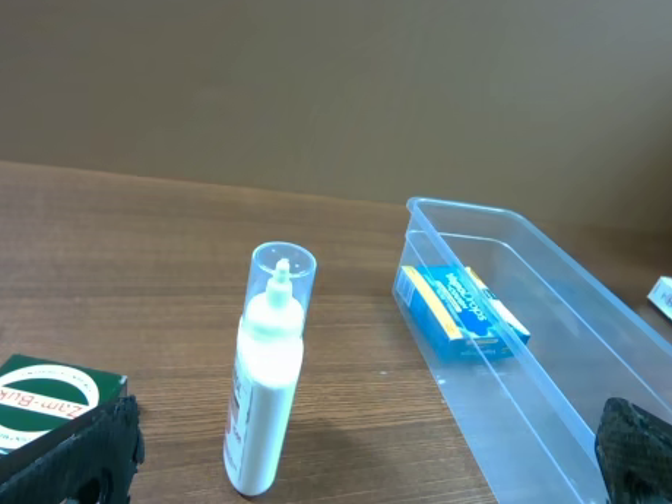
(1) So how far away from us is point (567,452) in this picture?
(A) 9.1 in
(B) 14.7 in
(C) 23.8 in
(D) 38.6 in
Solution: A
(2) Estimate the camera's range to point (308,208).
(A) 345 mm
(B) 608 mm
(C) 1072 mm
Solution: B
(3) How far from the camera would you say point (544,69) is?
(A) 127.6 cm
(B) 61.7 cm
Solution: B
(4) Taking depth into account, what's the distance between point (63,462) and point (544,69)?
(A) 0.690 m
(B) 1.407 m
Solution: A
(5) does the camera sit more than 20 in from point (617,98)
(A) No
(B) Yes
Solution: B
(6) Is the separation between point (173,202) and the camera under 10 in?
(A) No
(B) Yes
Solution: A
